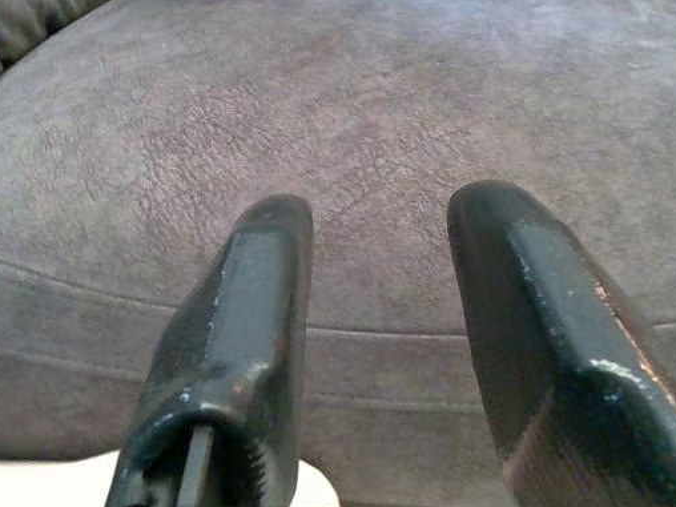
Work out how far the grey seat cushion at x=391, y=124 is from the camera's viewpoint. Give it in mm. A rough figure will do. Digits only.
257
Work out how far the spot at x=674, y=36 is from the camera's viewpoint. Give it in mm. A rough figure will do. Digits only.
330
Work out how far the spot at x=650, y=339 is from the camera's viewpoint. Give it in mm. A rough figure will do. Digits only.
63
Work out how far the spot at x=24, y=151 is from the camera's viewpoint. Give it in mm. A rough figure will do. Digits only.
250
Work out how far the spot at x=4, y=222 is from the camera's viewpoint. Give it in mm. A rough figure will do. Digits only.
235
